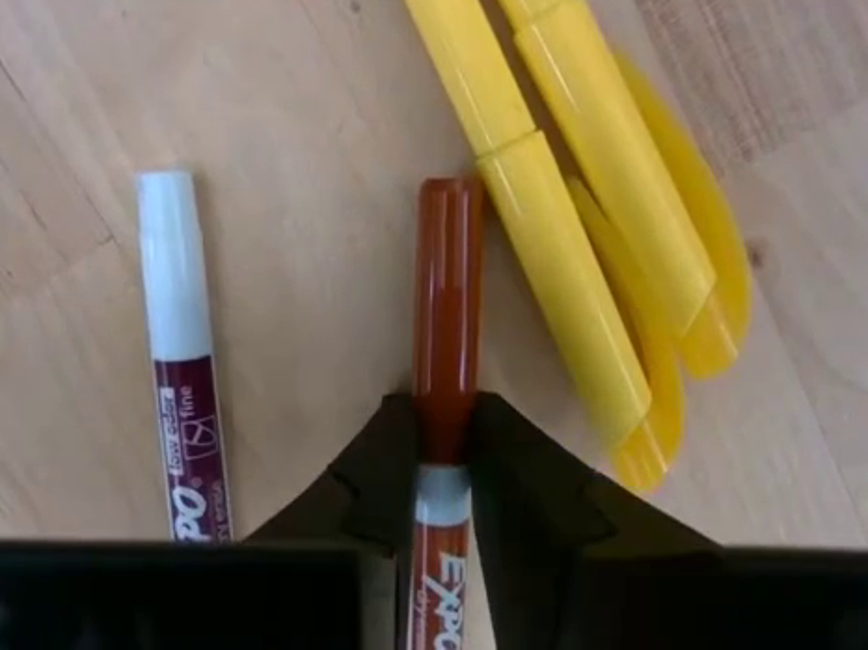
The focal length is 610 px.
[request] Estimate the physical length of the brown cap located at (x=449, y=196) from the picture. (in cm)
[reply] 4.4
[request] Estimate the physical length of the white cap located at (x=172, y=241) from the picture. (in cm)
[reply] 2.9
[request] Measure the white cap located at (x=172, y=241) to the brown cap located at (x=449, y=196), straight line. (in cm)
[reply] 4.3
